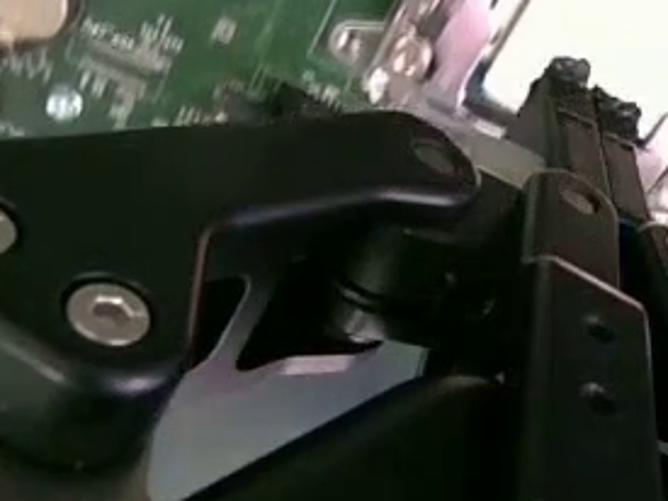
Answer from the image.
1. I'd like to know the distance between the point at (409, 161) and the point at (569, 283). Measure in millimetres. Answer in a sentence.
The distance of the point at (409, 161) from the point at (569, 283) is about 25 mm.
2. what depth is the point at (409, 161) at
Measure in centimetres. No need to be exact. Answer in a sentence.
Looking through the camera, the point at (409, 161) is about 11 cm away.
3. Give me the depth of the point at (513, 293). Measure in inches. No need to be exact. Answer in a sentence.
The camera is separated from the point at (513, 293) by 4 in.
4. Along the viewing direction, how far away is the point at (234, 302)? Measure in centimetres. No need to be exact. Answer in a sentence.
The distance between the lens and the point at (234, 302) is 10 cm.
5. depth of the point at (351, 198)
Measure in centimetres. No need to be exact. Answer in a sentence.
From the lens, the point at (351, 198) is about 10 cm away.
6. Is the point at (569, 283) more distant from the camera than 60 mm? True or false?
true
